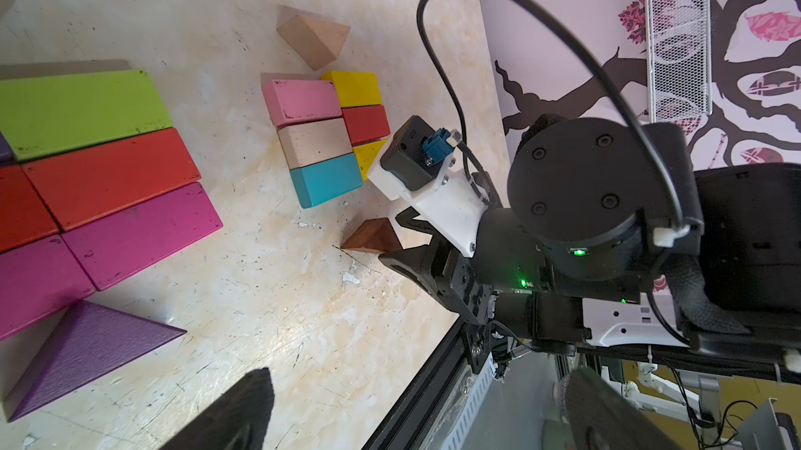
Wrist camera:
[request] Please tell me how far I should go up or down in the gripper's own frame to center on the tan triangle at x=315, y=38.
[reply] The gripper should go 3.5 inches up.
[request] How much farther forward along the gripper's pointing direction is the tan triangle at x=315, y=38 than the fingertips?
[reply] Approx. 8.5 inches.
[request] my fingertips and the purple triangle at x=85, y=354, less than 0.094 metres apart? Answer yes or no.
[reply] No
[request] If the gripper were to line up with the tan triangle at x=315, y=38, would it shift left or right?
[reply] Confirmed: left.
